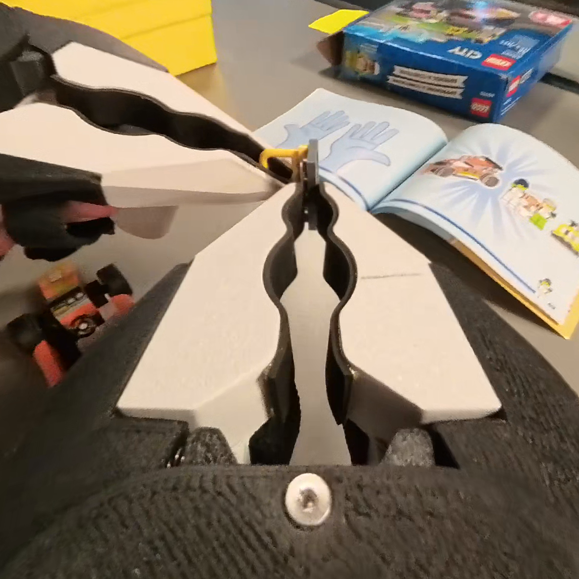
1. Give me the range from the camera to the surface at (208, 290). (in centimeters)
It's 9.1 centimeters away.
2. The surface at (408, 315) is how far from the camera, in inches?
The surface at (408, 315) sits about 3.2 inches away.
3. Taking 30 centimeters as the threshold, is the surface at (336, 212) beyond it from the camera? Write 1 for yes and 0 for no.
0
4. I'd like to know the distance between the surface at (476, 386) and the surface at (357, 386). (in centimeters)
2.0 centimeters or so.
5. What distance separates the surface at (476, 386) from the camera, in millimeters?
Somewhere near 70 millimeters.
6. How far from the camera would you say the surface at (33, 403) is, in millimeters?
Approximately 202 millimeters.
